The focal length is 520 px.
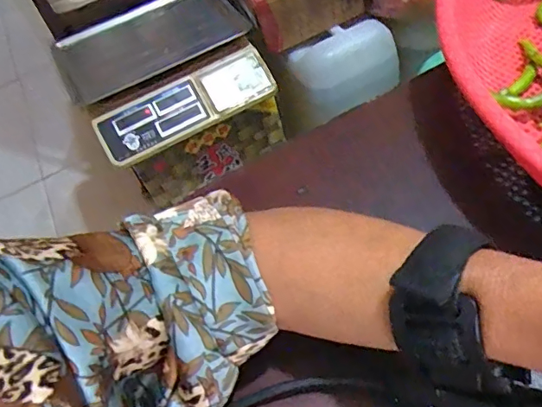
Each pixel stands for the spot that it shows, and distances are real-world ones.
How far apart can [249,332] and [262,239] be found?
0.045m

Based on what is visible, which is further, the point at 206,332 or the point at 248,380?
the point at 248,380

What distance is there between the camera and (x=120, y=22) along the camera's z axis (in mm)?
1053

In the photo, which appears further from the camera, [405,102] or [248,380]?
[405,102]

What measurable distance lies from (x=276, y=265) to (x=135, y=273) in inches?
2.57

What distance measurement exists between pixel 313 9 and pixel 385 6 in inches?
5.56

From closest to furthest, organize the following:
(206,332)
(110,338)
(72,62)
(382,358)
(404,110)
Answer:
(110,338) < (206,332) < (382,358) < (404,110) < (72,62)

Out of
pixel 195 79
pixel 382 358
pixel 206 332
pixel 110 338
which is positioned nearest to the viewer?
pixel 110 338

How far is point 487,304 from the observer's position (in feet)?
0.598

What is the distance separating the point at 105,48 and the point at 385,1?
1.784 feet

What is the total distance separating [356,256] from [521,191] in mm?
169

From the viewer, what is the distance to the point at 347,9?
100.4 cm

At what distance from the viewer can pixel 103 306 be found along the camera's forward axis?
21.6cm

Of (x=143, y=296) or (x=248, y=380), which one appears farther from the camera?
(x=248, y=380)

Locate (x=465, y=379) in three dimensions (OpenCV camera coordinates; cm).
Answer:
(8.3, 7.5, 21.8)

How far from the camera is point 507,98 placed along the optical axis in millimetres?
361

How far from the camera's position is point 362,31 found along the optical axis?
99.2 cm

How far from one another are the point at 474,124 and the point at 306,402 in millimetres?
230

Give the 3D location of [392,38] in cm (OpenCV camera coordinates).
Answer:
(23.7, -32.3, 99.8)

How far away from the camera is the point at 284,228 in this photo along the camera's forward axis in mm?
255

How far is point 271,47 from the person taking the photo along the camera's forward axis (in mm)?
1022

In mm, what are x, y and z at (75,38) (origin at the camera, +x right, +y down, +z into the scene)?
(-380, -322, 1011)

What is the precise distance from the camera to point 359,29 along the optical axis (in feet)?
3.262
